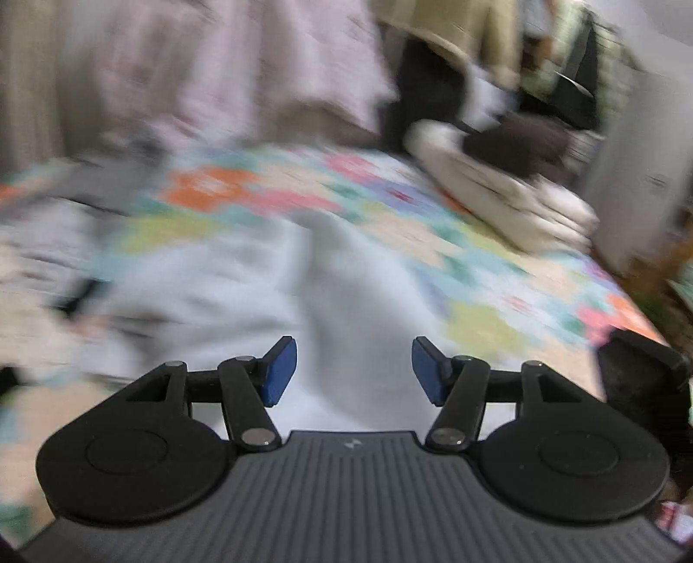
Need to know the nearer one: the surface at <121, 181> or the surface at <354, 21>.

surface at <121, 181>

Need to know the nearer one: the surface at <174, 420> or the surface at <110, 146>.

surface at <174, 420>

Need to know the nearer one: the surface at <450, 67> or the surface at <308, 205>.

surface at <308, 205>

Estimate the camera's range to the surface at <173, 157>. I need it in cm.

61.6

